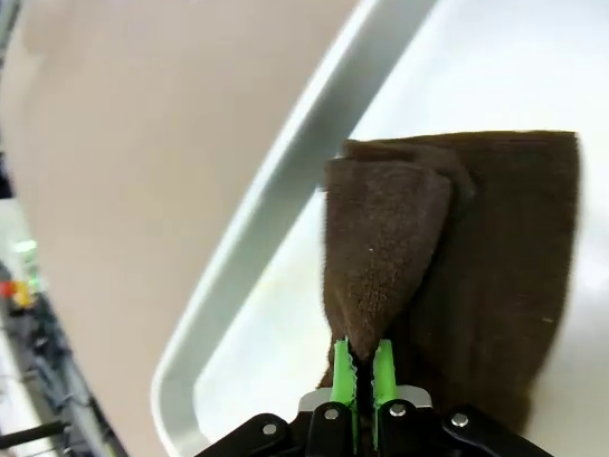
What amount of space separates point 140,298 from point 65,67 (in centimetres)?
30.0

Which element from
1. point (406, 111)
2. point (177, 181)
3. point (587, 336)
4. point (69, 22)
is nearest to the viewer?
point (587, 336)

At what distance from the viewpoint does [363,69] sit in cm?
16.2

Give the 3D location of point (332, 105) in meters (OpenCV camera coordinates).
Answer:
(0.012, -0.052, 0.168)

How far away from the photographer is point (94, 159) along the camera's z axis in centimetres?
32.9

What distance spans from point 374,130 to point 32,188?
0.475 meters

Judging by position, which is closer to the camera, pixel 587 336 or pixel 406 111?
pixel 587 336

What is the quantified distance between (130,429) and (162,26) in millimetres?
338

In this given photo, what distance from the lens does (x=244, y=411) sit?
223 mm

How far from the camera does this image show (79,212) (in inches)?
13.81

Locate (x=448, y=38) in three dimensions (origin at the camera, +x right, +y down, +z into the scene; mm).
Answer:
(59, -78, 148)

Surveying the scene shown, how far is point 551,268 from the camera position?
0.123 m

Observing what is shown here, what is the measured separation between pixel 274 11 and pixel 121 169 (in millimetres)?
176

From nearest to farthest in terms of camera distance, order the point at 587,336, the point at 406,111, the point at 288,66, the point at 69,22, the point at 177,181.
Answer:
the point at 587,336 → the point at 406,111 → the point at 288,66 → the point at 177,181 → the point at 69,22

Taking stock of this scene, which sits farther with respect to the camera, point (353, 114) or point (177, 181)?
point (177, 181)

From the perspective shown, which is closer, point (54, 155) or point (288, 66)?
point (288, 66)

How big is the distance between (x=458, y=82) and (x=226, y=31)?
144 millimetres

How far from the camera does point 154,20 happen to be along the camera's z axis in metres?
0.272

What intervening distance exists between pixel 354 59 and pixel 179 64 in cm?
14.7

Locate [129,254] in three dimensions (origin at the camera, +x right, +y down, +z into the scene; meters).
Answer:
(-0.134, 0.019, 0.292)

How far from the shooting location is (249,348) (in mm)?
218

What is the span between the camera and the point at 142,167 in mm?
278

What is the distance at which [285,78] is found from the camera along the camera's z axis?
19.8cm
